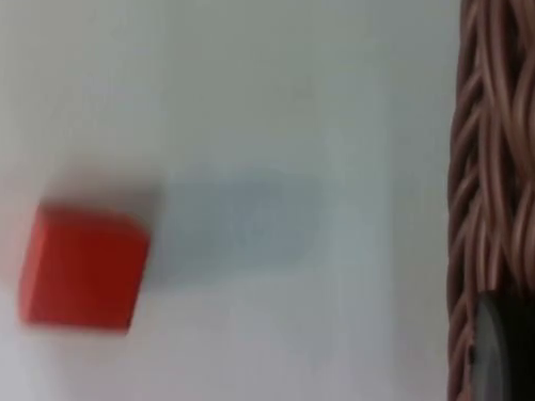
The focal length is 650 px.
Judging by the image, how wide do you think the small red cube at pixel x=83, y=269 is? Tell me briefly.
To grasp the small red cube at pixel x=83, y=269, the gripper must open about 3.4 cm.
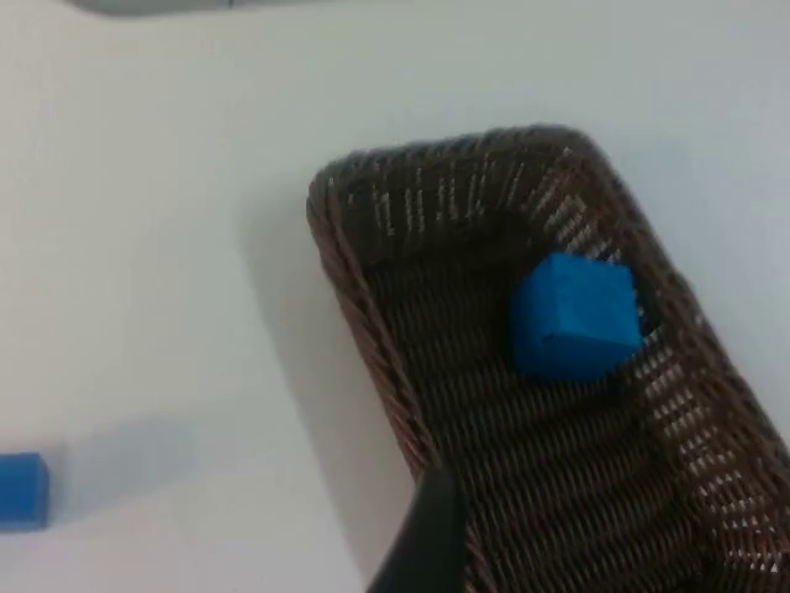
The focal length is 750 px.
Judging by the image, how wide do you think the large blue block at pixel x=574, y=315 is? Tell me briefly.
To grasp the large blue block at pixel x=574, y=315, the gripper must open about 7.1 cm.
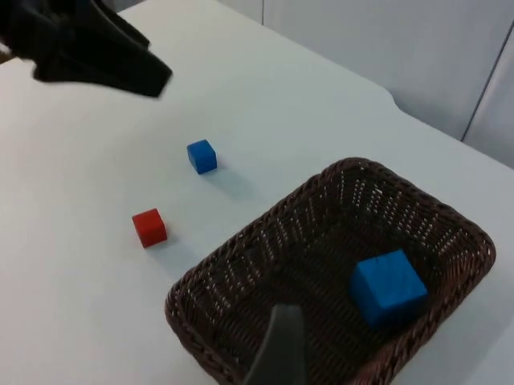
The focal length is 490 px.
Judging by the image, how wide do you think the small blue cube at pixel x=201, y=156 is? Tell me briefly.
To grasp the small blue cube at pixel x=201, y=156, the gripper must open about 3.3 cm.
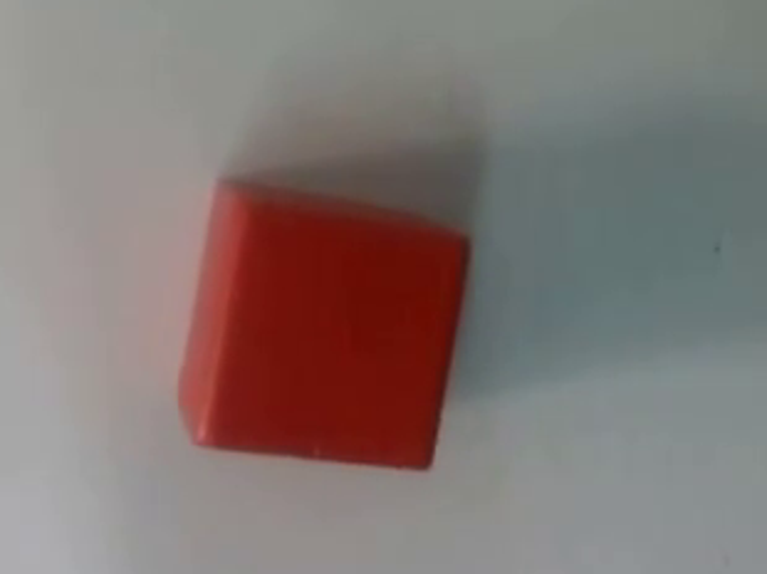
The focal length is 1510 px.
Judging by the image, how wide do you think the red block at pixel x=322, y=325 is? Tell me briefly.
To grasp the red block at pixel x=322, y=325, the gripper must open about 3.3 cm.
